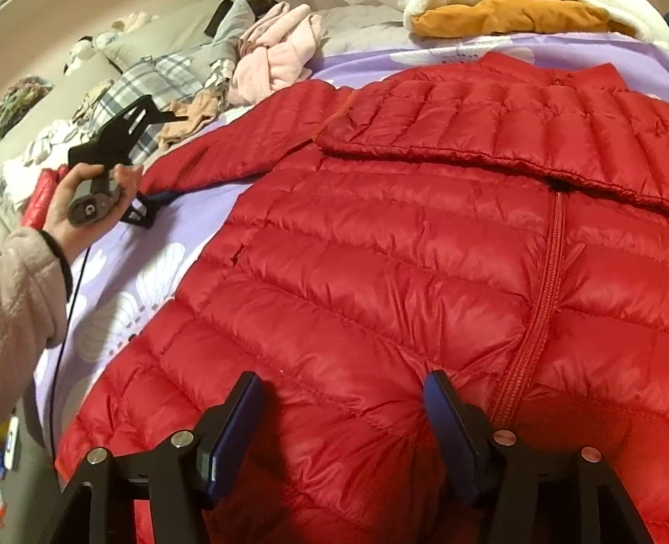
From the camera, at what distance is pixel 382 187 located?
0.555ft

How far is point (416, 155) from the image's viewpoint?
0.179 m

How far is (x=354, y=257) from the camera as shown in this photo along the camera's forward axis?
14.0cm

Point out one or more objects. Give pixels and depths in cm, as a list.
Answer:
- red puffer jacket [398,263]: 13.3 cm
- lilac flowered bedsheet [143,273]: 25.9 cm

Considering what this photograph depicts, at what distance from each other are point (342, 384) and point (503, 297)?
6.7 centimetres

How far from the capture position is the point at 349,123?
0.744ft

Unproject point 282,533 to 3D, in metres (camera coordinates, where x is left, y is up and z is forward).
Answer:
(0.017, -0.080, 0.071)

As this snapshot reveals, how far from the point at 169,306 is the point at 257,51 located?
1.895 ft

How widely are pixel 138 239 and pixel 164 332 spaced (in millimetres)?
230

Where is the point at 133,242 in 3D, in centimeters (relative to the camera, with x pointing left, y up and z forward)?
(24.5, 4.1, 32.7)

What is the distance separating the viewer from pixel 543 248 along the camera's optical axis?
0.354ft

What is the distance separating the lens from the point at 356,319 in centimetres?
12.4

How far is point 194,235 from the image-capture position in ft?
0.874

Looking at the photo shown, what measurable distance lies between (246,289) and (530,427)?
137mm

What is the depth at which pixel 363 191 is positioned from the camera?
17.3cm

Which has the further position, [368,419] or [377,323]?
[377,323]

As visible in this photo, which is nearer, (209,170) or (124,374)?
(124,374)

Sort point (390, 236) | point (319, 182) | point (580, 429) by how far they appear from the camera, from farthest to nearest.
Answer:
point (319, 182) > point (390, 236) > point (580, 429)
